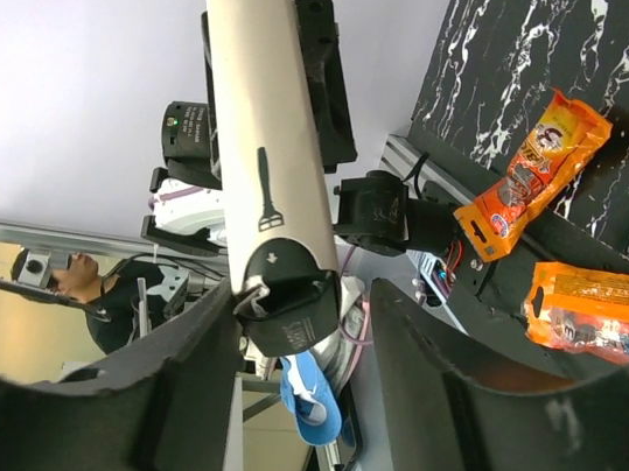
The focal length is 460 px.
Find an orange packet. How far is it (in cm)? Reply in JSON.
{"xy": [568, 133], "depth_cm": 37.1}
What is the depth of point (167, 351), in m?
0.085
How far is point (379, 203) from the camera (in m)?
0.501
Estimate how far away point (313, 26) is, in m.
0.255
